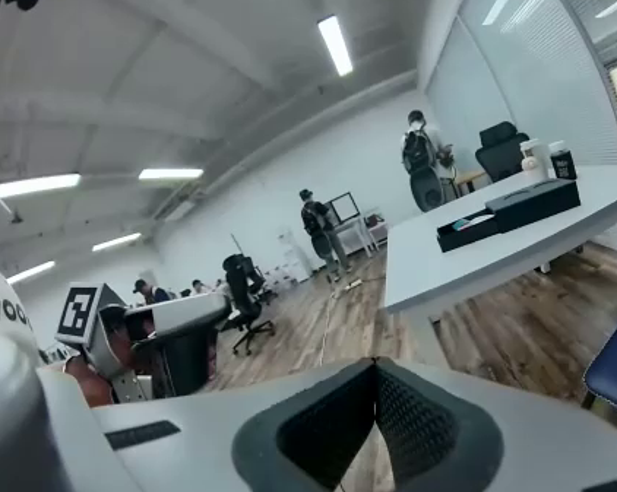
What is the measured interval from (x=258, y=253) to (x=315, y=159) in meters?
2.396

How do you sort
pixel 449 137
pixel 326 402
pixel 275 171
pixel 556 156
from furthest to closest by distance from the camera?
1. pixel 275 171
2. pixel 449 137
3. pixel 556 156
4. pixel 326 402

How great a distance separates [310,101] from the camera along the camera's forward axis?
3.680 metres

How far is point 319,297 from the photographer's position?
3.304m

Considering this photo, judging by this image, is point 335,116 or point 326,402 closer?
point 326,402

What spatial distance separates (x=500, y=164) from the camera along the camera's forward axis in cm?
130.0

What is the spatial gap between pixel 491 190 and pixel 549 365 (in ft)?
3.077

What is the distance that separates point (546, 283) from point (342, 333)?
168.0 cm

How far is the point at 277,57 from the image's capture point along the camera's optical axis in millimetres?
2729

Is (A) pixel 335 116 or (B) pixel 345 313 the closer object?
(B) pixel 345 313

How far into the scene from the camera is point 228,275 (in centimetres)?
279.1

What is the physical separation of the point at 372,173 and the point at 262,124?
228.9cm

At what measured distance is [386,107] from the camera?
3639 mm

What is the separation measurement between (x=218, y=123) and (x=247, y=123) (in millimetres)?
546

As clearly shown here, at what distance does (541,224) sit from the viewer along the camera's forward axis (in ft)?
1.092

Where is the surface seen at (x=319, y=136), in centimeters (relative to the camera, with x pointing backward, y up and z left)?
(-422.0, 218.2, -13.6)

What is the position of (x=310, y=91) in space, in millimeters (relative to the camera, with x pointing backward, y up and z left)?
(-3481, 2680, 100)

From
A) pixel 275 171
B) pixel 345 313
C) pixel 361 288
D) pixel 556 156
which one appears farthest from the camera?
pixel 275 171

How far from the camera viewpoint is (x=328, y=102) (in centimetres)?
358.6

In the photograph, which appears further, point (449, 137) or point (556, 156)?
point (449, 137)

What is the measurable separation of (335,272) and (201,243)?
368.2 centimetres

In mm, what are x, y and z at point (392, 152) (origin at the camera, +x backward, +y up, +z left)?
(-3782, 1804, -1508)

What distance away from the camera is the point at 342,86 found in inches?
135.08
